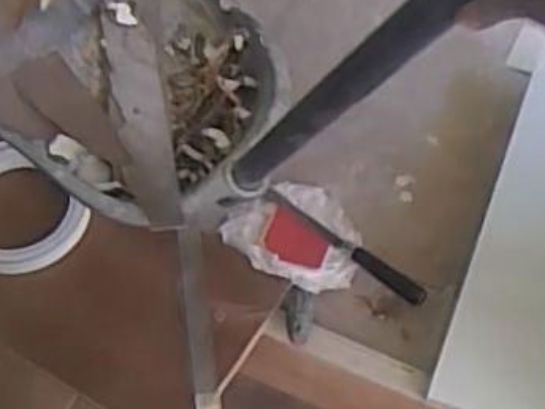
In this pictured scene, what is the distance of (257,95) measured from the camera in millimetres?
934

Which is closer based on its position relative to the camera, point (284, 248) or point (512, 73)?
point (284, 248)

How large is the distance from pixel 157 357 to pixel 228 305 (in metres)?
0.106

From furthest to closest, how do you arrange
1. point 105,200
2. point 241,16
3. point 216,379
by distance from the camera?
point 216,379 → point 241,16 → point 105,200

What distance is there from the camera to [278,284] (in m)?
1.108

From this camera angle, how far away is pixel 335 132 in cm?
132.3

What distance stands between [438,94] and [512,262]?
29.5 cm

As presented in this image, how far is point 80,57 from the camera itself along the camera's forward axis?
3.007 ft

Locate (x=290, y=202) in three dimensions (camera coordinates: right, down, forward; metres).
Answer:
(0.026, -0.002, 1.223)

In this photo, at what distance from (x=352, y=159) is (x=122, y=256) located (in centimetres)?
36.5

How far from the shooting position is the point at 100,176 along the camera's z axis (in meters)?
0.864

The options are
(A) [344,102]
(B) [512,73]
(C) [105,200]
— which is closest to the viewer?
(A) [344,102]

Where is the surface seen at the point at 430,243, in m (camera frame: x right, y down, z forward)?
(0.214, 0.052, 1.211)

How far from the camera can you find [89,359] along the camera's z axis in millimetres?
1066

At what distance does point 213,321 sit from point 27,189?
0.974 feet

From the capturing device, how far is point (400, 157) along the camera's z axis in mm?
1286

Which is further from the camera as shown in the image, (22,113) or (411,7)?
(22,113)

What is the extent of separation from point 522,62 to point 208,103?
1.909ft

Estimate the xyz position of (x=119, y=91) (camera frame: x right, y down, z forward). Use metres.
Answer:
(-0.145, -0.107, 0.892)

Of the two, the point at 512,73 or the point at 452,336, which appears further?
the point at 512,73

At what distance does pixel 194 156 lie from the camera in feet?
2.961

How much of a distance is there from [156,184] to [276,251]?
12.82 inches

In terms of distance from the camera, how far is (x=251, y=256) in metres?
1.124
